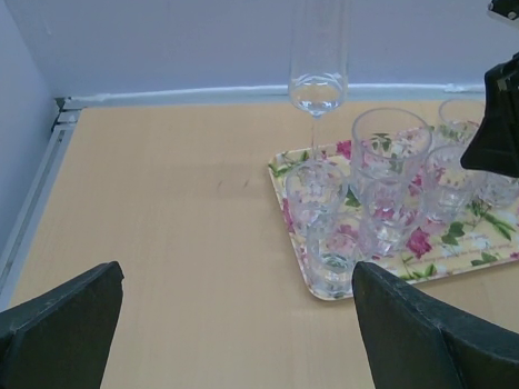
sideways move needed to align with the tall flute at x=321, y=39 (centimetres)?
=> It comes to 6.6 centimetres right.
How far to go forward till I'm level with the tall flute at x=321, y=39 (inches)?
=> Approx. 11.2 inches.
